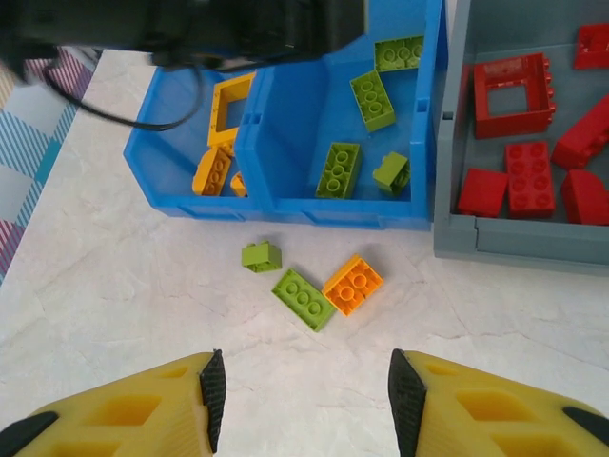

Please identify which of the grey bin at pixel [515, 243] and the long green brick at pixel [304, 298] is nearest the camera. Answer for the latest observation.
The grey bin
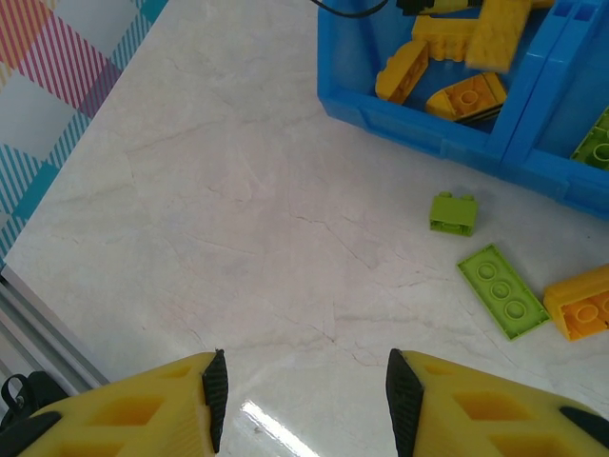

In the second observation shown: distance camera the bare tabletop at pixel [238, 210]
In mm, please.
374 mm
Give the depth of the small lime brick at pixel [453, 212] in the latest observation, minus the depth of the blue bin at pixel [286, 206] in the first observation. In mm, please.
-83 mm
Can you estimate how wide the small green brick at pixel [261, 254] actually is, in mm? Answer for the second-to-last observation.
41 mm
